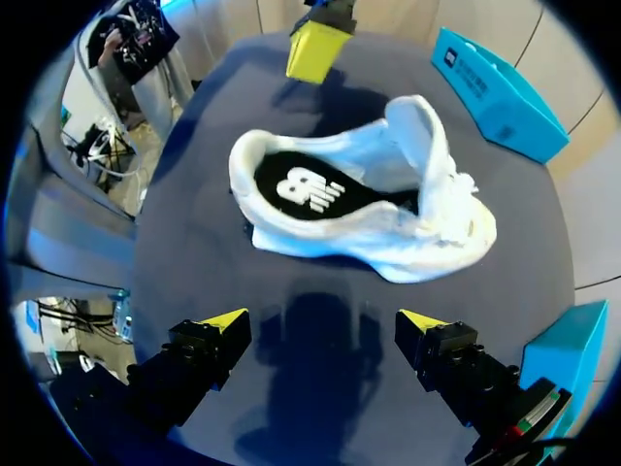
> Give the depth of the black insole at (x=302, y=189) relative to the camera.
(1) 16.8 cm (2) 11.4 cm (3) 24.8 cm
(1) 16.8 cm
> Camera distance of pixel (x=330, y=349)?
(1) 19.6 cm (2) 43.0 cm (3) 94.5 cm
(1) 19.6 cm
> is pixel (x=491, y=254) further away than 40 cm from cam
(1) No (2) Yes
(1) No
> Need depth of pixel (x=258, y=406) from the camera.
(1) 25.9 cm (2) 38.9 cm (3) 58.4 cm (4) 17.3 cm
(4) 17.3 cm
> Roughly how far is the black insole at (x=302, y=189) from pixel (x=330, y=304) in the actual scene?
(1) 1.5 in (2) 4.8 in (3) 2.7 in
(2) 4.8 in
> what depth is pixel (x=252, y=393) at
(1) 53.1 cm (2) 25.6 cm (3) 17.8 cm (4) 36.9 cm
(3) 17.8 cm
